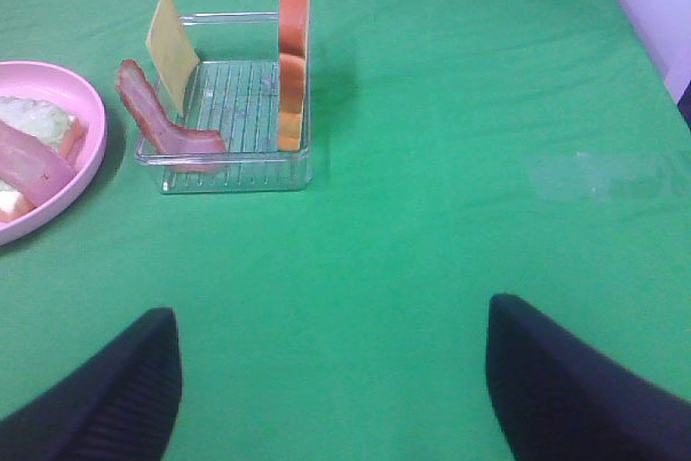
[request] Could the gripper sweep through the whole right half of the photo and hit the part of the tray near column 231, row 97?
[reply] No.
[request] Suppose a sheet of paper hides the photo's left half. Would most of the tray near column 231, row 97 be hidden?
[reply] Yes.
